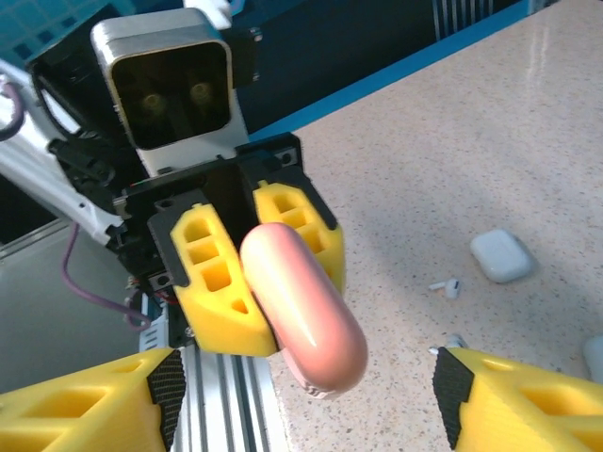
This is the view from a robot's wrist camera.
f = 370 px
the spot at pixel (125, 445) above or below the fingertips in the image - below
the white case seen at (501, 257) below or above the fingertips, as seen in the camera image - above
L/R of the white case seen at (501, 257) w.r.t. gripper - right
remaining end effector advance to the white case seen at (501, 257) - 25.9 centimeters
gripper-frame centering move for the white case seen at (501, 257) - 20.2 centimeters right; 12.0 centimeters down
